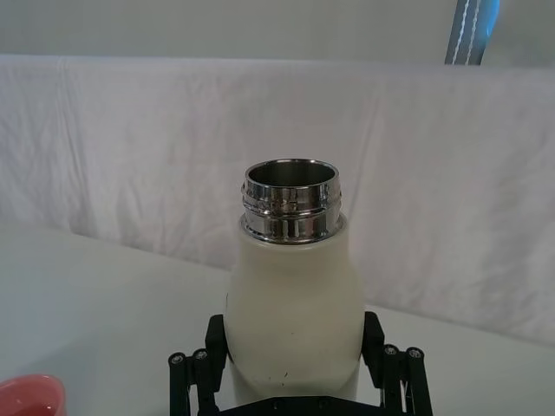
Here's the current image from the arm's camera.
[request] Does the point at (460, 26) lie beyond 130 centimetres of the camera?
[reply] no
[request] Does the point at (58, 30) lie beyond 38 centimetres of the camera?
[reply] yes
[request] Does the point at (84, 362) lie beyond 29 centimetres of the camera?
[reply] yes
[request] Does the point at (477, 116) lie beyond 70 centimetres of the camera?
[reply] no
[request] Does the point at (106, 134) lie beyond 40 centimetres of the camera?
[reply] yes
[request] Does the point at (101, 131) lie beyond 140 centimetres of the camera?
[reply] no
